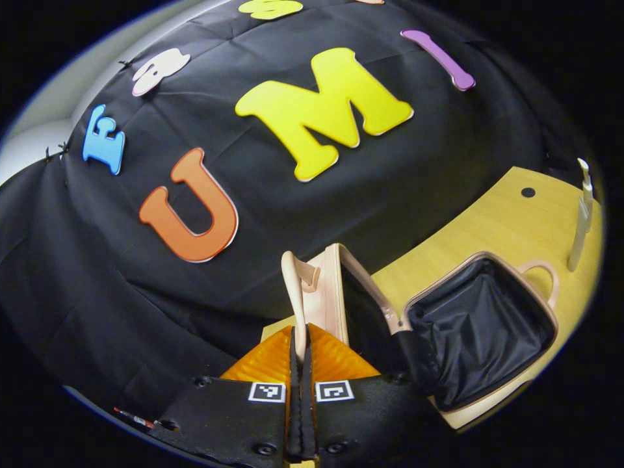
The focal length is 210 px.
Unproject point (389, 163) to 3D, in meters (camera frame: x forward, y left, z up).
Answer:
(0.411, -0.172, 0.177)

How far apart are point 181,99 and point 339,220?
21.20 inches

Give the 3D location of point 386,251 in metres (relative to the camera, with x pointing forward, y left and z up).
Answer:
(0.507, -0.193, -0.050)

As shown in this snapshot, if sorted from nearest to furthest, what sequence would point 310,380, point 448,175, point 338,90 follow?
point 310,380 < point 338,90 < point 448,175

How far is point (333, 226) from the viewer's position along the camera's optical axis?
1.544ft

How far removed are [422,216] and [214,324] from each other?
747 millimetres

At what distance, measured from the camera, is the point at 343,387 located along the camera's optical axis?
0.197ft

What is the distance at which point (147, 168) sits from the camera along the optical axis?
39.7cm

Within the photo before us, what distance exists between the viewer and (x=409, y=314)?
13.91 inches

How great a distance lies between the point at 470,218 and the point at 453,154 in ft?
0.695

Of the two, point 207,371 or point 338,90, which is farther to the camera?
point 207,371

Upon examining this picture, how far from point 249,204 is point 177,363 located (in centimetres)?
61.0

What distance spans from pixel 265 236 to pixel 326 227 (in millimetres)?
145

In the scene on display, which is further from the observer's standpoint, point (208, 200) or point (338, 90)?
point (208, 200)

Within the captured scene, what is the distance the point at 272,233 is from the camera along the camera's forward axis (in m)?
0.475

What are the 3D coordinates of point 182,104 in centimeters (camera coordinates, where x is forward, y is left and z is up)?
(33.6, 31.4, 37.0)

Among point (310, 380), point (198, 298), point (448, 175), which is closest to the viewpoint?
point (310, 380)

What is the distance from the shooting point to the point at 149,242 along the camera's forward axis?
18.51 inches

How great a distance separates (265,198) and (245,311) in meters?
0.395

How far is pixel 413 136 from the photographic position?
38.3cm

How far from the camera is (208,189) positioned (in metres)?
0.431

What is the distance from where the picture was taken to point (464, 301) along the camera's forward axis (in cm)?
30.3

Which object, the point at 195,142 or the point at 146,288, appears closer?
the point at 195,142
